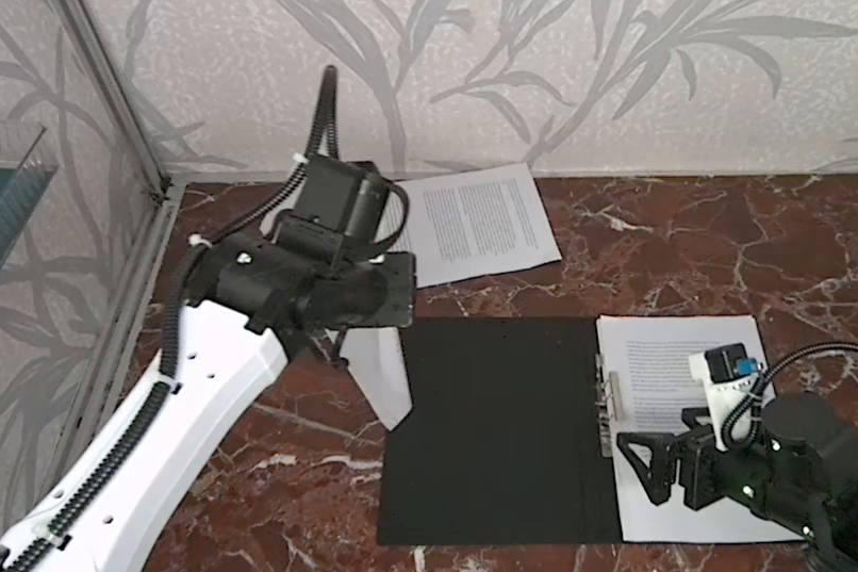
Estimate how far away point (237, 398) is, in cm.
49.2
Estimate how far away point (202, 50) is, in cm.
109.1
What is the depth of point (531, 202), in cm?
121.5
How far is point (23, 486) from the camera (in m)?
0.942
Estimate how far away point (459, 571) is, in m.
0.858
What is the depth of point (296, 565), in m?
0.867
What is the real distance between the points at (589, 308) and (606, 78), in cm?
33.7
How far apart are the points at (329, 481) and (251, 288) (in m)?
0.490
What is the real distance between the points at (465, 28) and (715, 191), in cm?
46.9
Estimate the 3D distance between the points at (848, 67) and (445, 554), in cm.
86.7
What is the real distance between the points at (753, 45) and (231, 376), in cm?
88.9
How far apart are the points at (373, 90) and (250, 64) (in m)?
0.175
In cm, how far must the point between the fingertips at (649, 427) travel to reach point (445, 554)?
27.3
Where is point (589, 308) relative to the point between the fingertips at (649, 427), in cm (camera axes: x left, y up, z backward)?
3.0, 10.2, -27.9
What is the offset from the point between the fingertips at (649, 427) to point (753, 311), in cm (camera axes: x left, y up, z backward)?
-19.5, 9.9, -26.5
